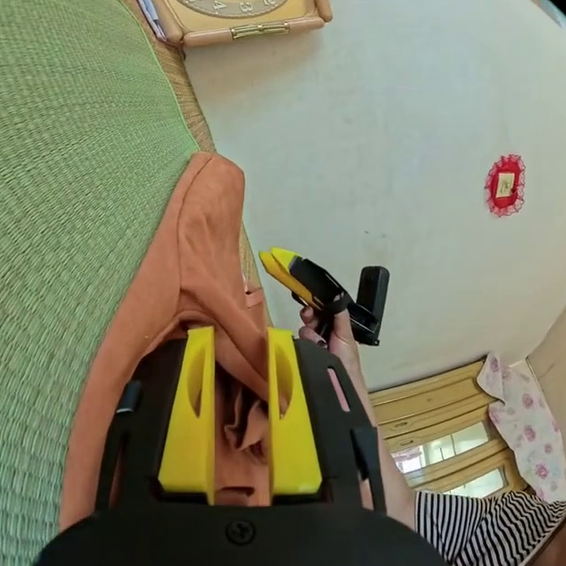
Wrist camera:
Seen from the camera, pixel column 172, row 539 lies at a depth of 3 centimeters.
The camera's distance to pixel column 441, row 382 is greater than its distance to pixel column 213, row 555 by 176 centimeters.
For pixel column 444, row 430 versus pixel column 128, row 522, the deeper object is pixel column 444, row 430.
From the look of it, pixel column 290, row 498 is 5 centimeters from the camera.
